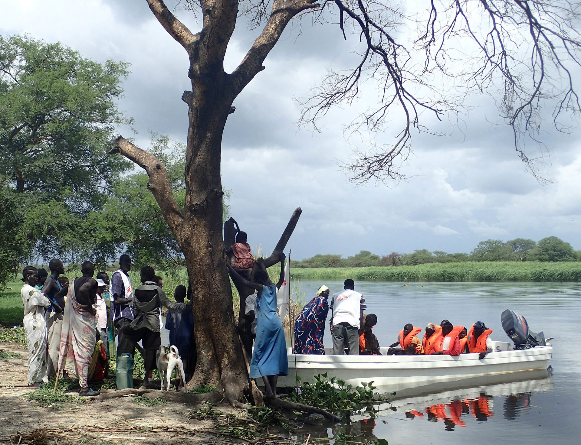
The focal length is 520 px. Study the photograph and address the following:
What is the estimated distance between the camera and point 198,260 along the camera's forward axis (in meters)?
6.77

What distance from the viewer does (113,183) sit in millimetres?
17453

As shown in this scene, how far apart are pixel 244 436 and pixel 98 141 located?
1308cm

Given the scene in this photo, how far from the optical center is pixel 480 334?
10.6m

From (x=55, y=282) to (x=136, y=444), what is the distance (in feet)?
10.9

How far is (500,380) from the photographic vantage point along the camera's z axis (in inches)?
429

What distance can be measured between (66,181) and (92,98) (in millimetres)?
2738

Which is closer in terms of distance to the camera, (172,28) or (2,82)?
(172,28)

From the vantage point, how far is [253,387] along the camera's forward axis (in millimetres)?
6602

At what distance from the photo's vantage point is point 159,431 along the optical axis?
213 inches

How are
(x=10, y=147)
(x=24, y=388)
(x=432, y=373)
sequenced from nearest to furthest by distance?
(x=24, y=388), (x=432, y=373), (x=10, y=147)

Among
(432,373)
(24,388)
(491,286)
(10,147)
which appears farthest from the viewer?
(491,286)

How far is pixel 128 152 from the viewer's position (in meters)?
7.48

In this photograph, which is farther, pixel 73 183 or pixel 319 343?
pixel 73 183

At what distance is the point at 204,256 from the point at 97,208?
11477mm

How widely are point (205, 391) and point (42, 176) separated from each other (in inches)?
465

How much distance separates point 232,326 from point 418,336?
27.6 feet

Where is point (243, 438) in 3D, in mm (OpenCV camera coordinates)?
(-511, 2336, 5605)

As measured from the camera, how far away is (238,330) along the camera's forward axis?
282 inches

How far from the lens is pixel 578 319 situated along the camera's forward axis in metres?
21.2

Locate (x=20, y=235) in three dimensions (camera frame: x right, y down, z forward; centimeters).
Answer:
(-767, 37, 1476)

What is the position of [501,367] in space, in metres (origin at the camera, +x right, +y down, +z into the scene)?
(4.43, 3.05, 10.91)

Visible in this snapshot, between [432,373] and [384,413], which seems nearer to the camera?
[384,413]
